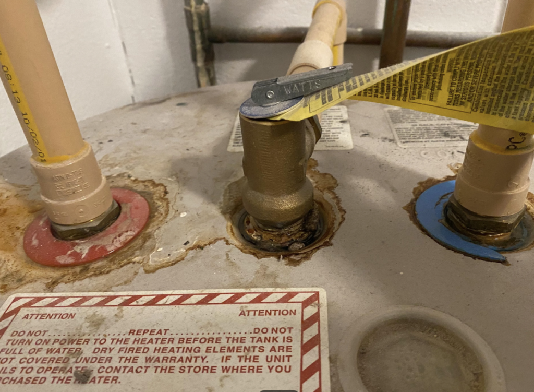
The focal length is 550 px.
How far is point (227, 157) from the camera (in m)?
0.35
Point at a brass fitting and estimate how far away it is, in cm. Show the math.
Location: (277, 169)
Edge pixels: (275, 227), (281, 120)
Apparent size = sqrt((281 - 275)^2 + (227 - 120)^2) = 107 px
True size: about 5.1 cm
Depth = focal length * true size / apparent size = 550 * 5.1 / 107 = 26.2 cm
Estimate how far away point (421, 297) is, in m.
0.24
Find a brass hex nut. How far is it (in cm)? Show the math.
Location: (480, 221)
Edge pixels: (445, 215), (514, 226)
Apparent size = sqrt((514 - 445)^2 + (226 - 215)^2) = 70 px
True size: about 3.5 cm
Depth = focal length * true size / apparent size = 550 * 3.5 / 70 = 27.5 cm
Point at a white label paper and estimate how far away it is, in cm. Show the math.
Location: (427, 129)
Edge pixels: (390, 123), (469, 134)
Apparent size = sqrt((469 - 390)^2 + (134 - 123)^2) = 80 px
True size: about 5.3 cm
Depth = focal length * true size / apparent size = 550 * 5.3 / 80 = 36.4 cm
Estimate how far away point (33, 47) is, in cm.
24.9
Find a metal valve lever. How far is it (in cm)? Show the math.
Location: (299, 84)
Edge pixels: (250, 96), (352, 70)
Apparent size = sqrt((352 - 250)^2 + (96 - 70)^2) = 105 px
True size: about 4.7 cm
Depth = focal length * true size / apparent size = 550 * 4.7 / 105 = 24.6 cm
